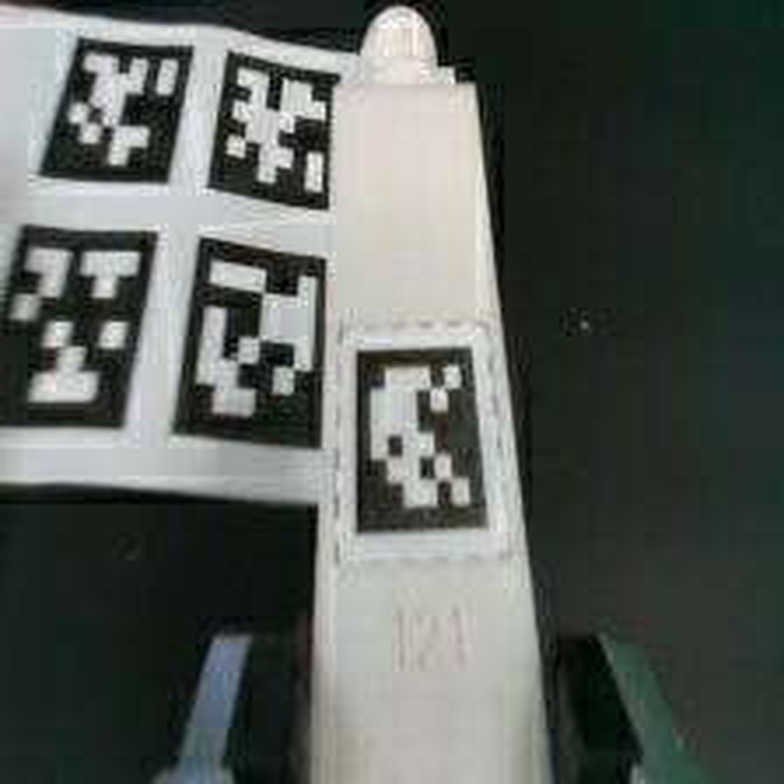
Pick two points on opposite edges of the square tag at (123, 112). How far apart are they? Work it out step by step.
Real size ≈ 4.4 cm
Opposite edges: (62, 101), (175, 122)
Size in pixels = sqrt((175 - 62)^2 + (122 - 101)^2) = 115 px
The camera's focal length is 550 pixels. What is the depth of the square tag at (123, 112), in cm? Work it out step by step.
Depth = focal length * real size / size in pixels = 550 * 4.4 / 115 = 21.0 cm
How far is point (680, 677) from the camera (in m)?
0.168
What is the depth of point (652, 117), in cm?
25.8
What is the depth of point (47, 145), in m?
0.210
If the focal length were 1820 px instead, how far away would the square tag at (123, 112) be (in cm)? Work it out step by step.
Depth = focal length * real size / size in pixels = 1820 * 4.4 / 115 = 69.6 cm
